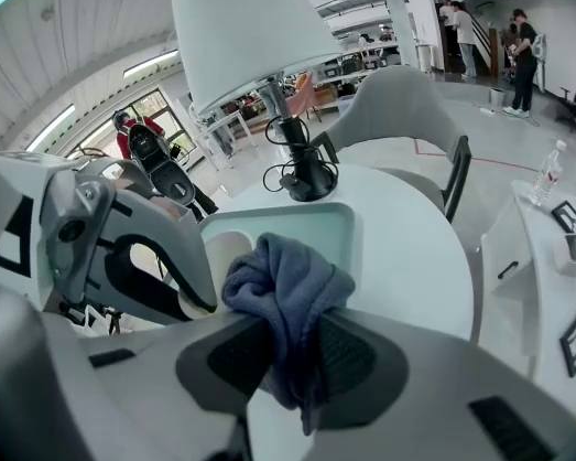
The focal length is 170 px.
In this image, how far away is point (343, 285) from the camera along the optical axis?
10.3 centimetres

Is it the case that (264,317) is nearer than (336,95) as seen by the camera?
Yes

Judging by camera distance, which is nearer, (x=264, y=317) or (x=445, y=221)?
(x=264, y=317)

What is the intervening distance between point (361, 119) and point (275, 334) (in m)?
0.75

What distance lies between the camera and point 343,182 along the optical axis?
0.28 metres

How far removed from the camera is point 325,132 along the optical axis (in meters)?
0.57

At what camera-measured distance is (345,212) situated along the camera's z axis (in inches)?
9.24

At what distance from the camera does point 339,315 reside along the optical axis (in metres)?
0.08

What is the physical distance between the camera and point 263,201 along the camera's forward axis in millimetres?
340

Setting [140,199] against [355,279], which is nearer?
[140,199]

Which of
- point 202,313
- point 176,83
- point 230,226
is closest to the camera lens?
point 202,313

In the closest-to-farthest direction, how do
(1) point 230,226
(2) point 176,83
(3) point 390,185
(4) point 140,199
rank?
(4) point 140,199, (3) point 390,185, (1) point 230,226, (2) point 176,83

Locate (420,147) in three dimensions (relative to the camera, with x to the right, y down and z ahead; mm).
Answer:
(1275, -791, 1233)

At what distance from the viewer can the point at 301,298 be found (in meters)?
0.10

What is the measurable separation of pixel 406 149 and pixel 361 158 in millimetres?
462

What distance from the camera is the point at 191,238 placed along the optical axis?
0.380 ft

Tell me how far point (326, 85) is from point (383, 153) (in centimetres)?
230.3

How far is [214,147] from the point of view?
3.15 metres

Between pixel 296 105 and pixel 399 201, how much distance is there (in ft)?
9.64

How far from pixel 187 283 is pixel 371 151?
1.86m

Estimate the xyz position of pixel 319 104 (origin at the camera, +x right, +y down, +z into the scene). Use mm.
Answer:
(608, -2417, 2672)

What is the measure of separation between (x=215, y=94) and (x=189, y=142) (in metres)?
4.85

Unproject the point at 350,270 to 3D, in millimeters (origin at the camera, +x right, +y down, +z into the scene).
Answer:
(71, 46, 179)
